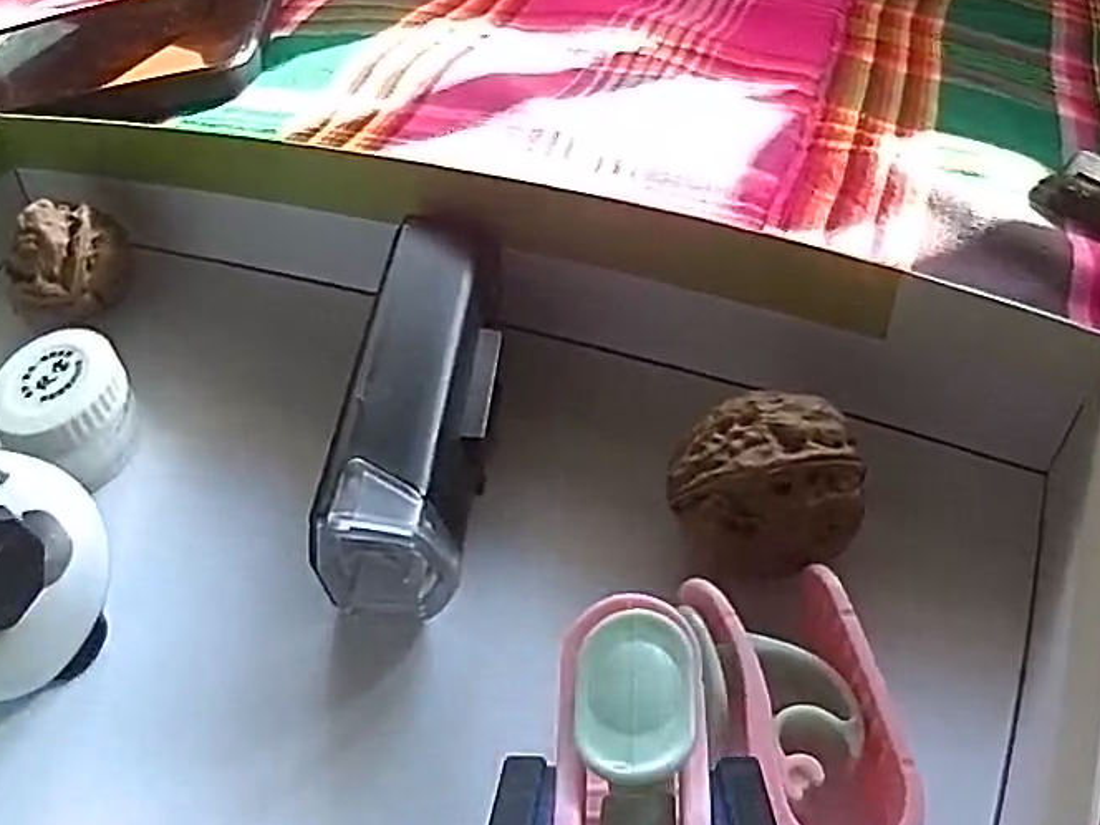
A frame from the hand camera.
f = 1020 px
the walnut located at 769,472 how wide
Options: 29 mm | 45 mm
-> 29 mm
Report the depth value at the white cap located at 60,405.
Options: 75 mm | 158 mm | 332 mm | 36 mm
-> 158 mm
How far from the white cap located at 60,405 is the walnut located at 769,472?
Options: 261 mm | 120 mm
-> 120 mm
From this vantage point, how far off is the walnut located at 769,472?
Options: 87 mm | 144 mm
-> 144 mm
